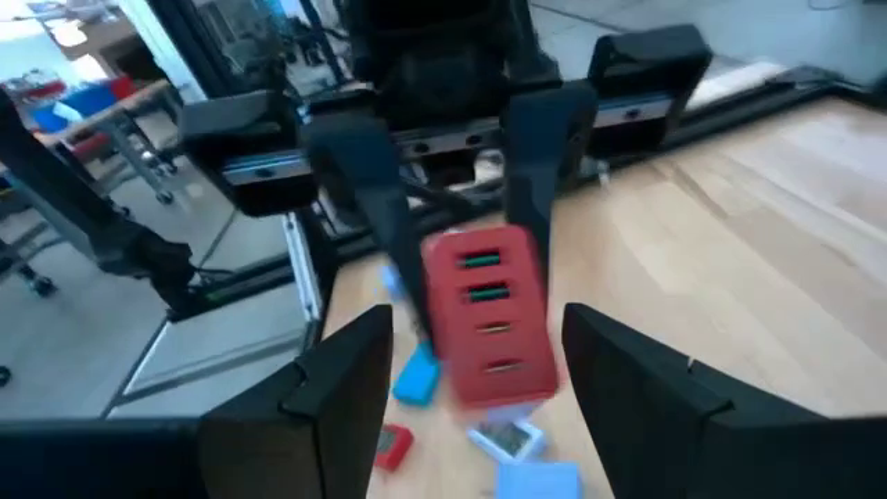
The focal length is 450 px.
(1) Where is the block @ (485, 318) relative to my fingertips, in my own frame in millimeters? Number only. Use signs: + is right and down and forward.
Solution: 0, 0, 2
